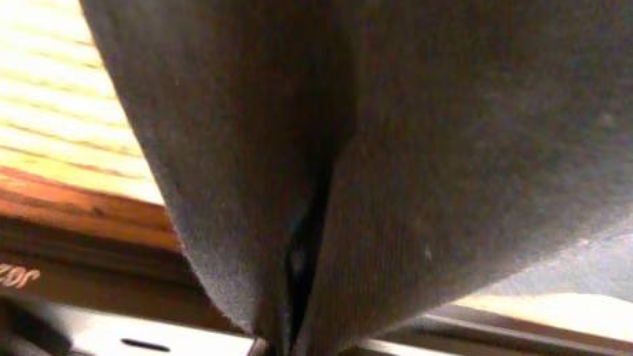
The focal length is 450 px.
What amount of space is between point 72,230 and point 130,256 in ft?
0.069

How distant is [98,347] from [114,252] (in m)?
0.032

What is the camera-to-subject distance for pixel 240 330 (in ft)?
0.416

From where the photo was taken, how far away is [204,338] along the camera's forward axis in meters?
0.129

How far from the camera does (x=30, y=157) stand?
12.0cm

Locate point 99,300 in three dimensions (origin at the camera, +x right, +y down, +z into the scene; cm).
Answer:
(-6.2, 3.5, 12.3)

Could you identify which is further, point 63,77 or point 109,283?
point 109,283

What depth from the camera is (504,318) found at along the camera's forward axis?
15.3cm

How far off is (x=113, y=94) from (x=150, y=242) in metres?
0.055

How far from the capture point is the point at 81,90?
106 mm

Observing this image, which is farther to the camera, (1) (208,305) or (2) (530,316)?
(2) (530,316)

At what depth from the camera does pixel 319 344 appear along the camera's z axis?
8.2cm

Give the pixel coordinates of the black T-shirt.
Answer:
[431, 123]

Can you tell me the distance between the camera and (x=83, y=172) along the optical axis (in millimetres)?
123

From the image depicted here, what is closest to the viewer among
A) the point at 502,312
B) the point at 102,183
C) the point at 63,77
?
the point at 63,77

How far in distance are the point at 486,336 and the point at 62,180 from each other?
14.3cm

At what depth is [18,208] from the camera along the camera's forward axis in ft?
0.440

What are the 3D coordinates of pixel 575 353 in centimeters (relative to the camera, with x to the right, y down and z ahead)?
(8.9, 6.1, 15.5)
